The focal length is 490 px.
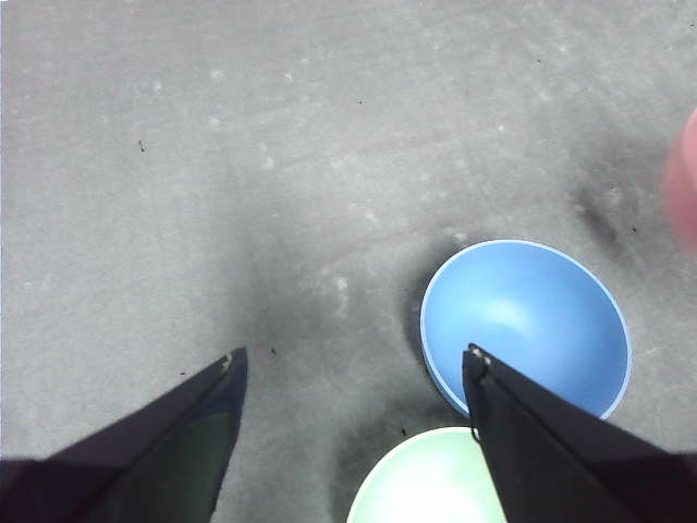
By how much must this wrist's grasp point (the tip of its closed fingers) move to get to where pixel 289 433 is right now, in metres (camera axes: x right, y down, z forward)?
(-0.053, 0.106, 0.252)

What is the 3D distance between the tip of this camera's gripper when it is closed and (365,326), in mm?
299

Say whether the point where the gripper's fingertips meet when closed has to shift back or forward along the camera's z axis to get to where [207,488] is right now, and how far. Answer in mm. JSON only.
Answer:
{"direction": "back", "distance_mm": 28}

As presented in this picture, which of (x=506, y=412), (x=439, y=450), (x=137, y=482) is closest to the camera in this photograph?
(x=137, y=482)

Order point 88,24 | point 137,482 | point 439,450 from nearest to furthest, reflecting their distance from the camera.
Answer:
point 137,482, point 439,450, point 88,24

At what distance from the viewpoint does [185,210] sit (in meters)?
0.48

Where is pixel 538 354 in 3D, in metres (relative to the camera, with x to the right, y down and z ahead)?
(0.149, 0.076, 0.407)

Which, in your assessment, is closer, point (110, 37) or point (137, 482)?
point (137, 482)

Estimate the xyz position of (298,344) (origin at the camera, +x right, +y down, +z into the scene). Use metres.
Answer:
(-0.049, 0.070, 0.419)

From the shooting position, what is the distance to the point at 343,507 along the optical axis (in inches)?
14.24

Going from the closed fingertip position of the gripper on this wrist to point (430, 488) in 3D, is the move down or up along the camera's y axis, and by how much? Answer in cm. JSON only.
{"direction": "down", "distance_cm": 13.8}

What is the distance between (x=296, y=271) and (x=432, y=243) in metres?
0.13

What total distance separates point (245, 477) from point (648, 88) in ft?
1.97

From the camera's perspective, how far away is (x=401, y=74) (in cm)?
58.2

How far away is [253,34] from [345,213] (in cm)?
28.4

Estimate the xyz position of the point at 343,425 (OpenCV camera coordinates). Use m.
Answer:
(-0.011, 0.128, 0.389)

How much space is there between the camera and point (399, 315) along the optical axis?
0.44 m

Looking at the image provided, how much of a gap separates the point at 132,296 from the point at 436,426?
281 millimetres

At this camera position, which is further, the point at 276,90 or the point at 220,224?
the point at 276,90

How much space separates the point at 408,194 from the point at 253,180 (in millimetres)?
158

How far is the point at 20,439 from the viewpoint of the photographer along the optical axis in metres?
0.38

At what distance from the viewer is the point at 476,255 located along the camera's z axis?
15.55 inches

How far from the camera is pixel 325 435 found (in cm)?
38.5

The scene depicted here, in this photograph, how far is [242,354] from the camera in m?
0.13

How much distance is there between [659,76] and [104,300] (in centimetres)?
65.8

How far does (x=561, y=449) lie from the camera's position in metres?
0.08

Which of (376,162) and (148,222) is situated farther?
(376,162)
